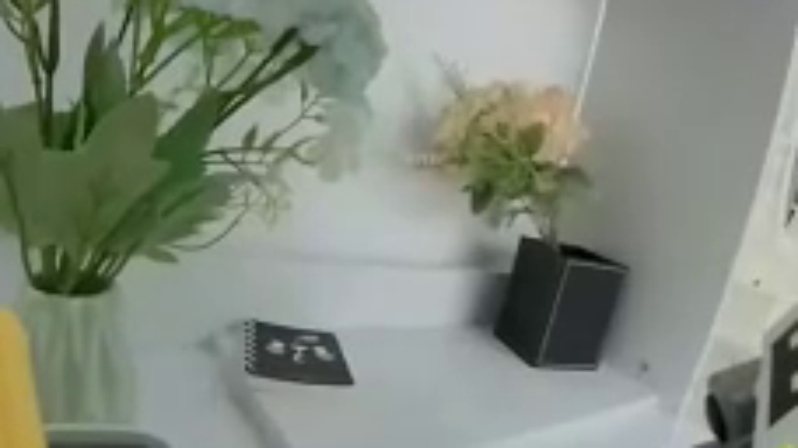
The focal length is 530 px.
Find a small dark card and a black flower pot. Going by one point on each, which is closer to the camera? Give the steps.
Small dark card: at (281, 351), depth ≈ 39.6 cm
Black flower pot: at (561, 295), depth ≈ 51.7 cm
Compare the depths: 39.6 < 51.7
Closer: small dark card
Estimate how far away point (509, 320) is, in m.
0.573
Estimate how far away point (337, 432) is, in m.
0.326
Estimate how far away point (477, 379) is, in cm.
45.8
